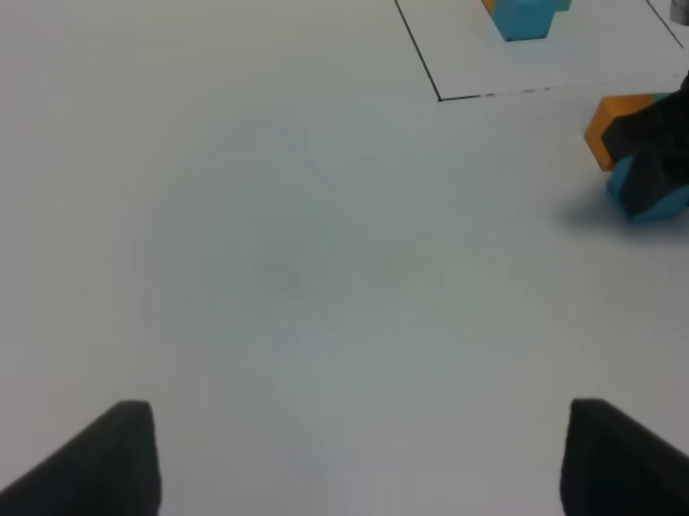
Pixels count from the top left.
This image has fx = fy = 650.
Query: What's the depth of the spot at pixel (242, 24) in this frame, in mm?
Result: Relative to the camera, the spot at pixel (242, 24) sits at a depth of 579 mm.
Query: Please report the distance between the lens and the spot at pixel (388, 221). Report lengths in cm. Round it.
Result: The z-distance from the camera to the spot at pixel (388, 221) is 45 cm.
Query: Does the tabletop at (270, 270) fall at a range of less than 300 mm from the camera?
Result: No
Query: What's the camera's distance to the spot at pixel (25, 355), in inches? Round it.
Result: Relative to the camera, the spot at pixel (25, 355) sits at a depth of 15 in.
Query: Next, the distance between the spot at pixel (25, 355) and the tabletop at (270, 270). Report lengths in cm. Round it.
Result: From the spot at pixel (25, 355) to the tabletop at (270, 270) it is 15 cm.
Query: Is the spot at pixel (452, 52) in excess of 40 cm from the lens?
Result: Yes
